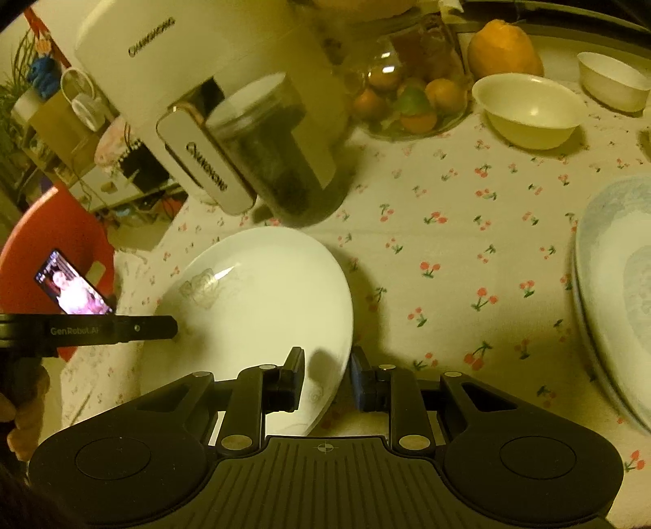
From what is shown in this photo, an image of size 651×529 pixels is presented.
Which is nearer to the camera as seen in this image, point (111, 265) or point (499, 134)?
point (499, 134)

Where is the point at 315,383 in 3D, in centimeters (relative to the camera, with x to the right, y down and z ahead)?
(-0.6, 5.2, 14.9)

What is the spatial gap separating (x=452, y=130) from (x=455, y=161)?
54 millimetres

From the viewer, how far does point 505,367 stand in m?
0.143

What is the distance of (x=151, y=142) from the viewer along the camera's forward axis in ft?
0.888

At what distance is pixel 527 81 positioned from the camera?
21.4 cm

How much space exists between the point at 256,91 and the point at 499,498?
247 millimetres

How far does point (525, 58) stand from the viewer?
0.211 m

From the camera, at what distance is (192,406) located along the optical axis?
6.8 centimetres

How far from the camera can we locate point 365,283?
8.26 inches

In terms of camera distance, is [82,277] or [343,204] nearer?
[343,204]

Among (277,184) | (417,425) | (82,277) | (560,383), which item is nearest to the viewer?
(417,425)

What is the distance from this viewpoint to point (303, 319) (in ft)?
0.572

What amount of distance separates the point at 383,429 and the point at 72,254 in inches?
22.38

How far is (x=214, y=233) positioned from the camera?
0.321 meters

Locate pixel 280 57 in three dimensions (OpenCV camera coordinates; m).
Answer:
(-0.042, -0.203, 0.219)

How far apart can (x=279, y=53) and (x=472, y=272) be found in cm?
24.5

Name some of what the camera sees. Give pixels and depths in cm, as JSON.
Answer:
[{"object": "lit phone", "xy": [73, 285], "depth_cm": 38.0}]
